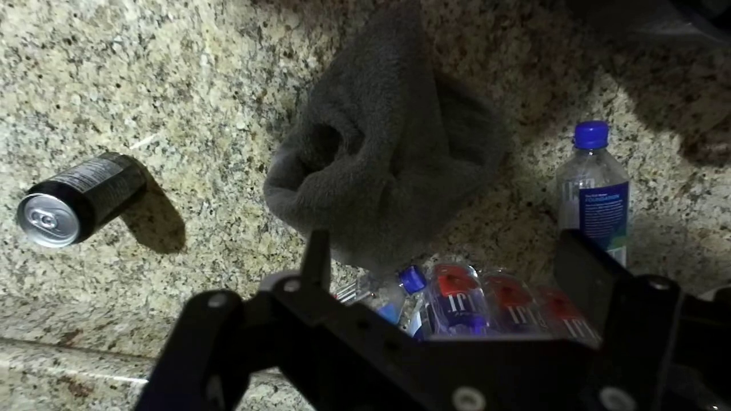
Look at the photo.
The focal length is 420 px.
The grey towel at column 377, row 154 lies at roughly 34 cm from the camera.
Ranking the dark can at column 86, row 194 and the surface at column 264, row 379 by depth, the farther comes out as the surface at column 264, row 379.
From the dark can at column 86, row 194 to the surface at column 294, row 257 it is 23 cm.
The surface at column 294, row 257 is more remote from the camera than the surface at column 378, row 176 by 19 cm.
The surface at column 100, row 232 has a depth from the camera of 52 cm.
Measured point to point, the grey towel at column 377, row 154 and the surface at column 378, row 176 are 2 cm apart.
